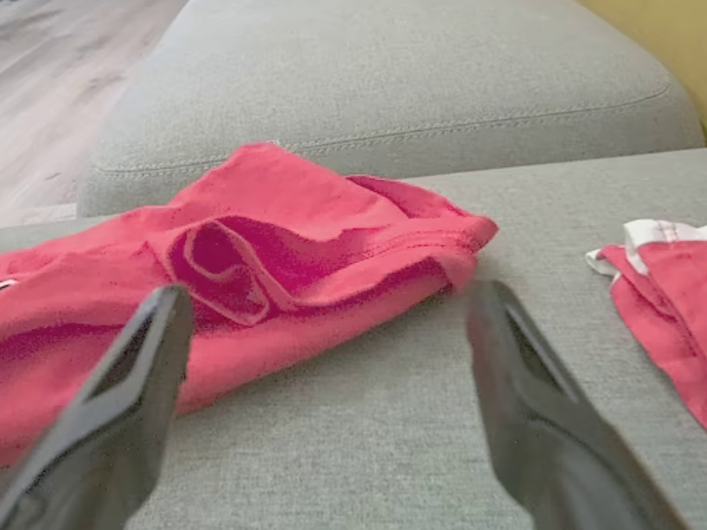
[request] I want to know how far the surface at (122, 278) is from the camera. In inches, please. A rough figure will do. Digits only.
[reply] 10
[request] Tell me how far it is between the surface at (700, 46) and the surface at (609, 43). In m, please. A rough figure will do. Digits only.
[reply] 0.08
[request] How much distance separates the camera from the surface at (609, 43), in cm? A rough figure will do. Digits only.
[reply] 65
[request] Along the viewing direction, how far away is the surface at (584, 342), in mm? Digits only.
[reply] 255
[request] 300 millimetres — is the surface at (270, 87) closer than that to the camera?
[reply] no
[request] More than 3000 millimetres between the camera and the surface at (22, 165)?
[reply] no
